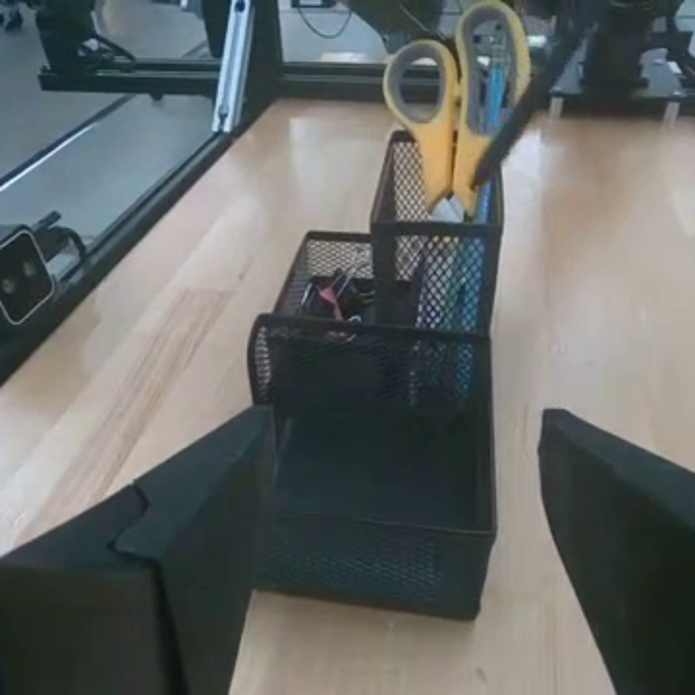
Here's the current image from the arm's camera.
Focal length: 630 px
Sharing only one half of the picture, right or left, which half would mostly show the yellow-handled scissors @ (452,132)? right
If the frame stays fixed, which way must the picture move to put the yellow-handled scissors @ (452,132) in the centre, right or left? left
